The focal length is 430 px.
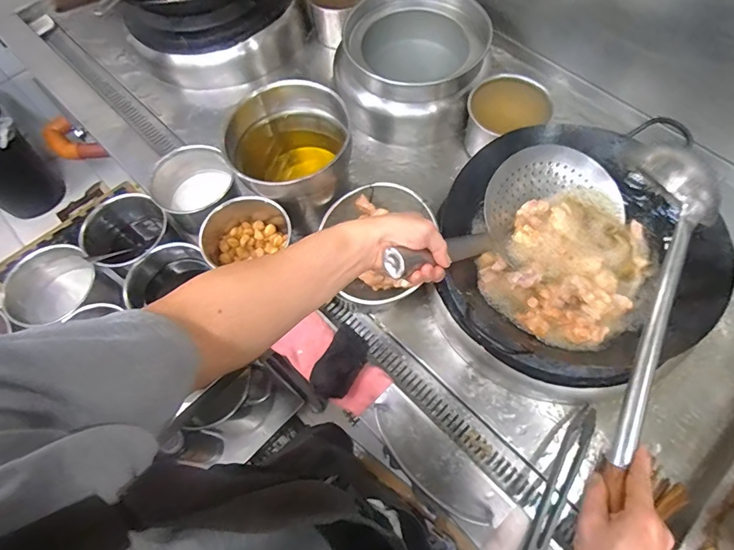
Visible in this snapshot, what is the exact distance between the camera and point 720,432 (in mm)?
707

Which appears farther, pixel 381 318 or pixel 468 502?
pixel 381 318

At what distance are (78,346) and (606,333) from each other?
2.086ft

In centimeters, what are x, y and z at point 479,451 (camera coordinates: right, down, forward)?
(19.4, 30.6, 72.7)

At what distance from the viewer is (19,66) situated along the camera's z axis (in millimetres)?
1437

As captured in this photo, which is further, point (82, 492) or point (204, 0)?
point (204, 0)

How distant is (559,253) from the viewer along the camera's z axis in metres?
0.665

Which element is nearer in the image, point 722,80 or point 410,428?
point 410,428

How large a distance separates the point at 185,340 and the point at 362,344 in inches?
14.93

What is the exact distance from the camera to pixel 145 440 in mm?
244

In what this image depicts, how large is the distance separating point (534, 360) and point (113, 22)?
1.340 meters

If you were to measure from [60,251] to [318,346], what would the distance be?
0.487m

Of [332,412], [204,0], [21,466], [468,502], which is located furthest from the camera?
[332,412]

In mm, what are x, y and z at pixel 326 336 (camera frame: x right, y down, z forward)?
(-69, 108, 748)

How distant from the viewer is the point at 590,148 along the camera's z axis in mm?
764

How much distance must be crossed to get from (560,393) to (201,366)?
592mm

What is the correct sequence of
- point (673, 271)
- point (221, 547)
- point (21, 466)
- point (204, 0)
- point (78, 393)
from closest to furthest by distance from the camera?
point (21, 466) → point (221, 547) → point (78, 393) → point (673, 271) → point (204, 0)

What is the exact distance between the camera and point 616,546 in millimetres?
352

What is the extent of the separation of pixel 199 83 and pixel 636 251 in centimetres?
107.7

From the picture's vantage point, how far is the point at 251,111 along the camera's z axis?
2.708 feet

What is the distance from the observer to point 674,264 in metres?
0.467

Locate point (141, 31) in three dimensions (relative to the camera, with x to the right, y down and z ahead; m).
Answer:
(-0.518, -0.558, 1.021)

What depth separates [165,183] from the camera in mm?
852
